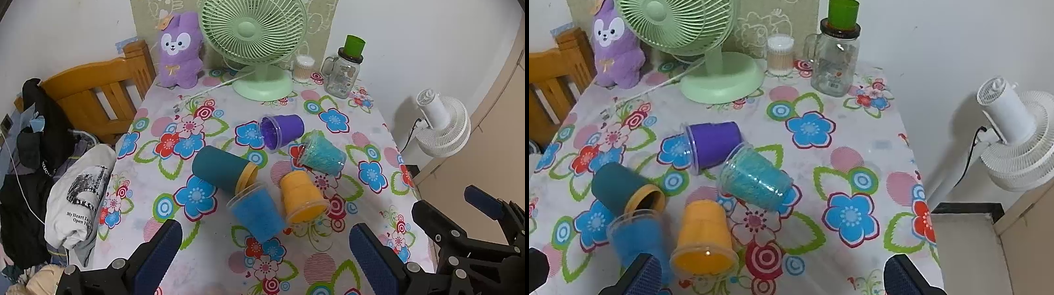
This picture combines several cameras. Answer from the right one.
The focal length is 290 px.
The longest measurement of the yellow cup at (704, 237) is around nine centimetres.
Between the yellow cup at (704, 237) and the light teal cup at (756, 177), the one that comes first in depth is the yellow cup.
Between the purple cup at (712, 144) and the blue cup at (634, 238), the greater distance from the camera belongs to the purple cup.
